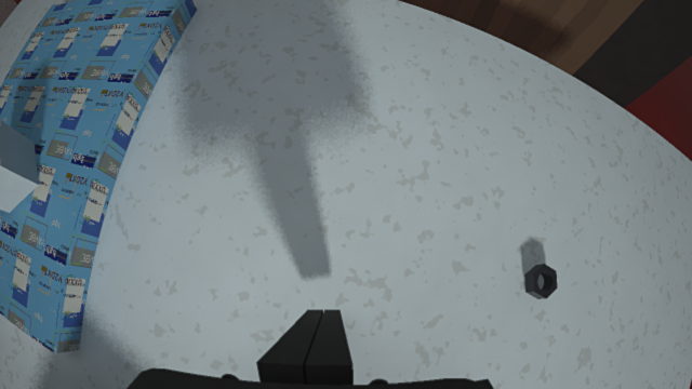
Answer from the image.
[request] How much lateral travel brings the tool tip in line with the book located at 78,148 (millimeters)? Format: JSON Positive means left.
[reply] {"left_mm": 135}
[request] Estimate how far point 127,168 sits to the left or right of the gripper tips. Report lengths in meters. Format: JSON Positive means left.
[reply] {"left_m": 0.114}
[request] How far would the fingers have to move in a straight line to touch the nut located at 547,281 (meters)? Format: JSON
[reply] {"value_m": 0.117}
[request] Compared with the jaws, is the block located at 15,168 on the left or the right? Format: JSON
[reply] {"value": "left"}
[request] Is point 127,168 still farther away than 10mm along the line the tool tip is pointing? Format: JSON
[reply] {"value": true}
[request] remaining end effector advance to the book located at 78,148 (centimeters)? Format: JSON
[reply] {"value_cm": 1.1}
